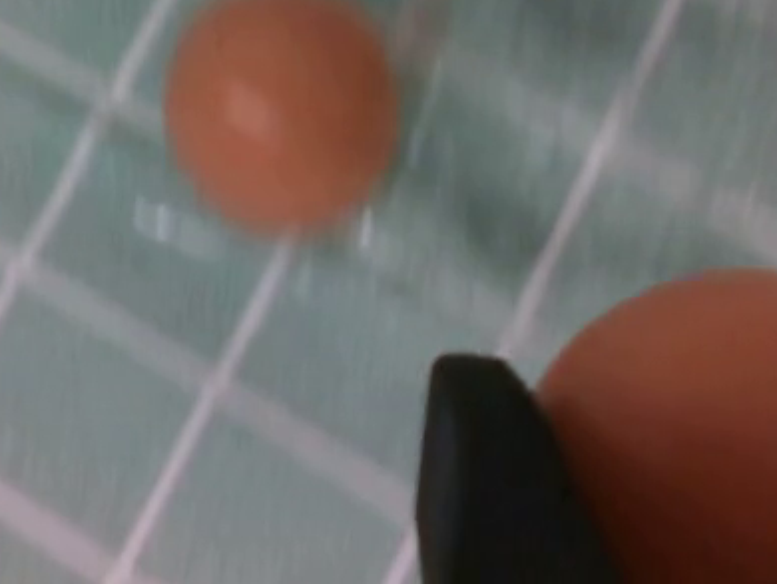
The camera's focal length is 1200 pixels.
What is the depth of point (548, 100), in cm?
24.6
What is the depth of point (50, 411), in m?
0.246
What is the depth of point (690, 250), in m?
0.240
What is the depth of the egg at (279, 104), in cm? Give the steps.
Physical span ≈ 4.0 cm
Edges: (164, 104), (397, 104)
Apparent span = 397 - 164 = 233 px
Depth = focal length · physical span / apparent span = 1200 · 4.0 / 233 = 20.6 cm
